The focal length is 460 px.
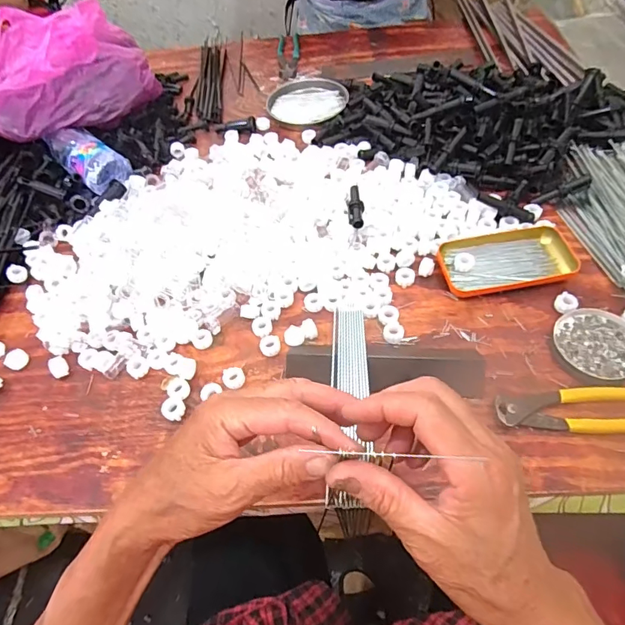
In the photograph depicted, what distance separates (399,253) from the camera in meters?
0.552

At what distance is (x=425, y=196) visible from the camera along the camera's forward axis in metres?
0.598

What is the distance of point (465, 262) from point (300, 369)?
23.4 centimetres

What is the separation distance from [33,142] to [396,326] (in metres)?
0.599

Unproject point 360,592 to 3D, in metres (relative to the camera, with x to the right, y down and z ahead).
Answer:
(0.102, 0.600, 0.983)

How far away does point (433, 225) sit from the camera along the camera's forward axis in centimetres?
57.4

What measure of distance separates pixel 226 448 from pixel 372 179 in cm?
46.2

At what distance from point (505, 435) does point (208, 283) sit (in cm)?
35.1

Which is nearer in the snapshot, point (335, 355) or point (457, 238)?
point (335, 355)

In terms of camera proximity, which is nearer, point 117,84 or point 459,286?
point 459,286

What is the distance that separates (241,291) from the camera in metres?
0.533

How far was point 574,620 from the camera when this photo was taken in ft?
0.746

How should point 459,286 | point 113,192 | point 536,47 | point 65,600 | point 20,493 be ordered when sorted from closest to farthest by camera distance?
point 65,600 → point 20,493 → point 459,286 → point 113,192 → point 536,47

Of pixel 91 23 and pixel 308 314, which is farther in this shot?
pixel 91 23

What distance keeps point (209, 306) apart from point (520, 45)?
70.4 centimetres

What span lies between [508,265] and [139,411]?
0.439 m

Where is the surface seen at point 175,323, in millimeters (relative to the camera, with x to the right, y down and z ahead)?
(-153, 12, 512)

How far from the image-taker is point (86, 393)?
1.620 ft

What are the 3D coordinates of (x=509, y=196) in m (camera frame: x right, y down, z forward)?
(0.250, -0.147, 0.583)

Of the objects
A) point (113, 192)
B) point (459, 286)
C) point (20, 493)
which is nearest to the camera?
point (20, 493)

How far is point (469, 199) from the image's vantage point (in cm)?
58.9

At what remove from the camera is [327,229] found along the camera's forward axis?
583mm

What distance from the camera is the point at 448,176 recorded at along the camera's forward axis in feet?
2.031
